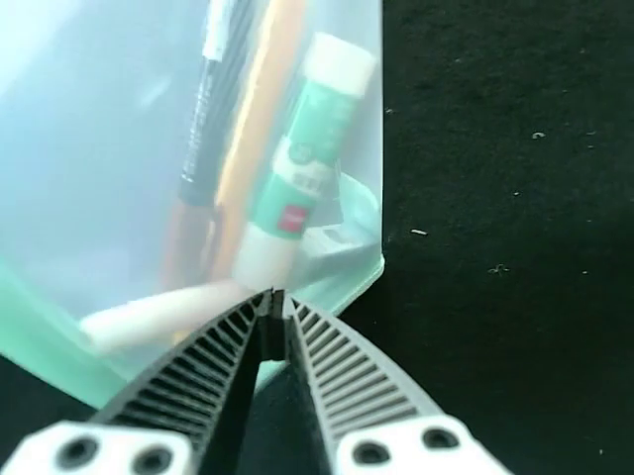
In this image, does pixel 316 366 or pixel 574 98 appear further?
pixel 574 98

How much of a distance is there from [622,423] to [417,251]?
0.378ft

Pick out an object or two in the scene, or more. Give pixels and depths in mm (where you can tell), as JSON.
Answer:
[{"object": "tabletop", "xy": [516, 147], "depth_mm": 245}, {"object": "glue stick", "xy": [302, 168]}]

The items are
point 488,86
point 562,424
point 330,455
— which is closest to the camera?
point 330,455

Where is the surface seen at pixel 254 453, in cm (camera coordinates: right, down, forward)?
(-3.3, 11.2, 23.2)

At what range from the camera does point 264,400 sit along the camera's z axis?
0.787ft

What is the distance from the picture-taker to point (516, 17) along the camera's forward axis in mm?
277

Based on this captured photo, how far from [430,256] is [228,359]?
0.516 ft

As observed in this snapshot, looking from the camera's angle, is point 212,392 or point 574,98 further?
point 574,98

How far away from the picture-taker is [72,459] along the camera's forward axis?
0.071 m

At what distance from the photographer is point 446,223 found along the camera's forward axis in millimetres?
242

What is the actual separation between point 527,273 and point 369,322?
0.082 metres

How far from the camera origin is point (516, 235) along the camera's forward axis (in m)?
0.228

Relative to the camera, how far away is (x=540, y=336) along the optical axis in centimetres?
20.7

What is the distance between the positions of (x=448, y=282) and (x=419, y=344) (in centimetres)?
3.5

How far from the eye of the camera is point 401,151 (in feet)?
0.880

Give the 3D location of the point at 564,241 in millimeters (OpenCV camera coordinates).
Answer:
(120, 2, 219)

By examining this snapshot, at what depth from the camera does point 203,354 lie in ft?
0.337
